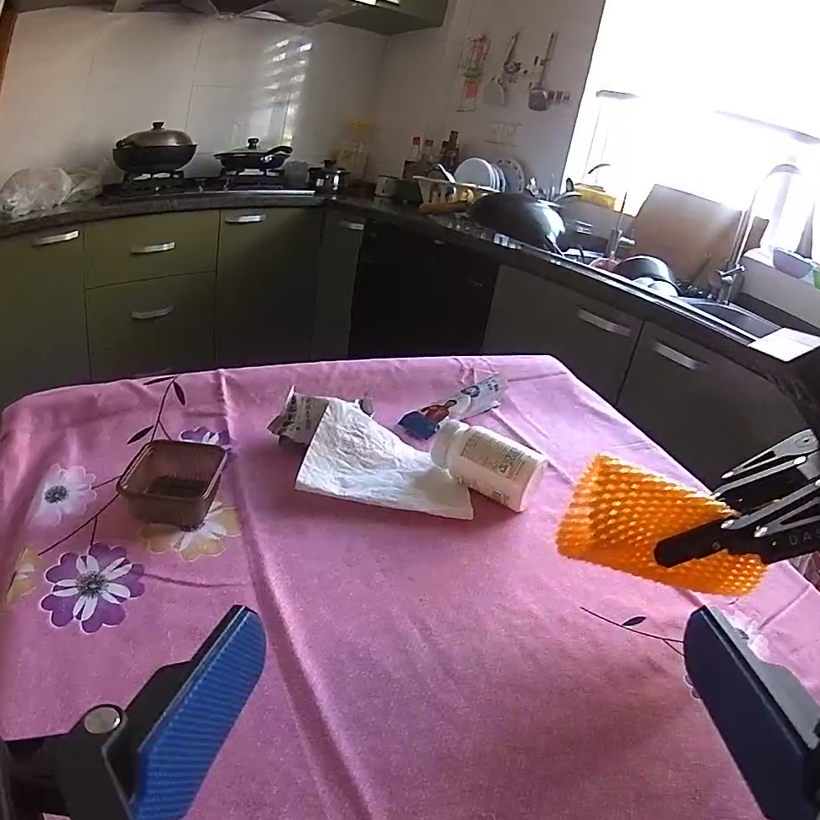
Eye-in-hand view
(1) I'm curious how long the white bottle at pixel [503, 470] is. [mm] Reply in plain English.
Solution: close to 86 mm
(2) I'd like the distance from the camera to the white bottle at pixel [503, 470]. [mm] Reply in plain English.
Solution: The depth is 375 mm.
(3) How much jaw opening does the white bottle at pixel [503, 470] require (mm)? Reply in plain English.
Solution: I'd estimate 46 mm.
